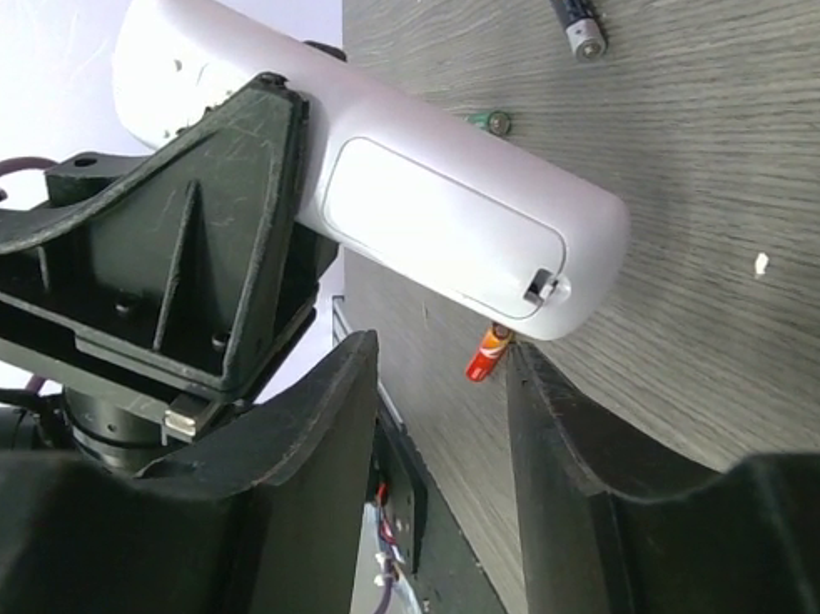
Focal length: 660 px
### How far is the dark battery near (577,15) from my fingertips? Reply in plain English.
The distance separating the dark battery near (577,15) from the fingertips is 11.5 cm.

